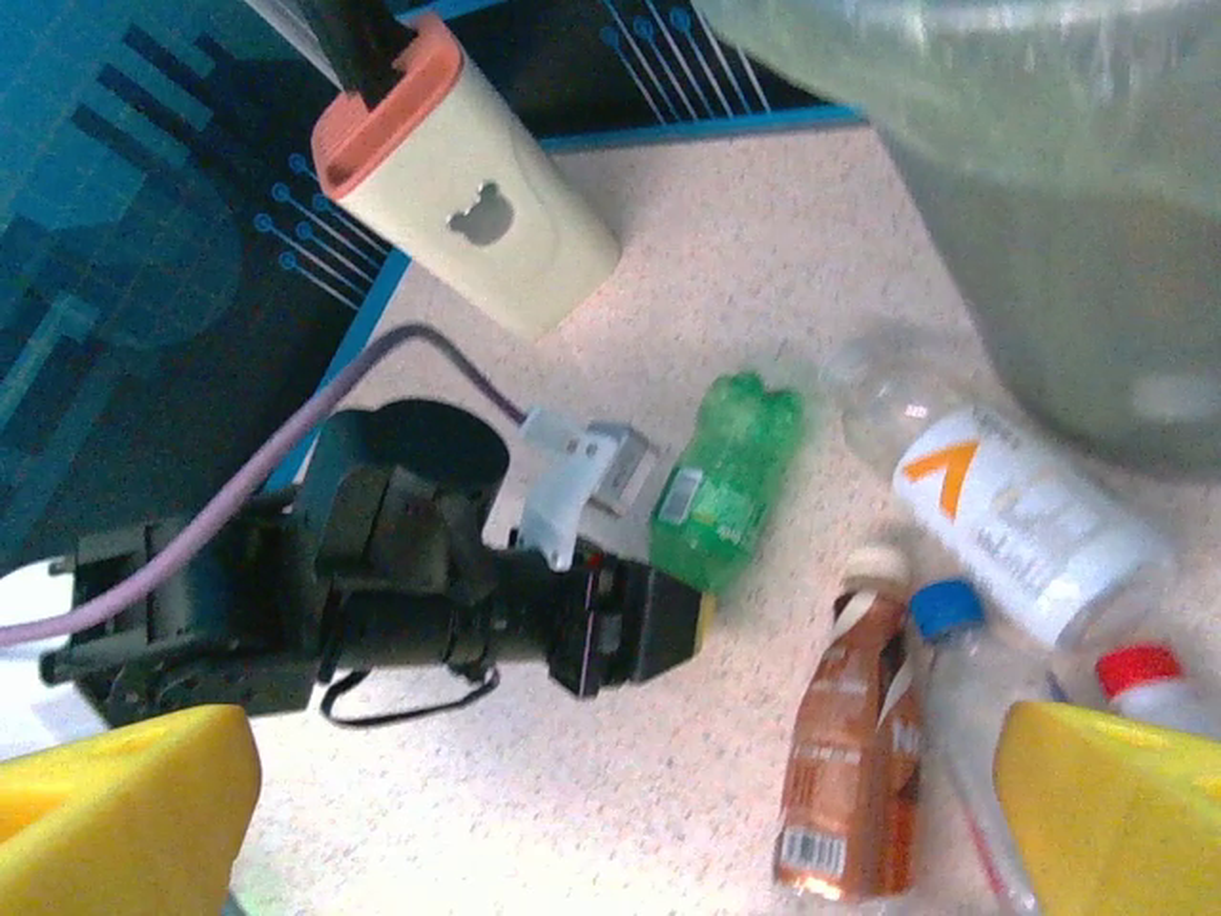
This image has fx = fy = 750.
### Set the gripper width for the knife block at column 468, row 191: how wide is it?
about 12.0 centimeters

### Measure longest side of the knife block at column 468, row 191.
about 20.5 centimeters

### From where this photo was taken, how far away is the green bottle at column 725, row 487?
about 41.1 centimeters

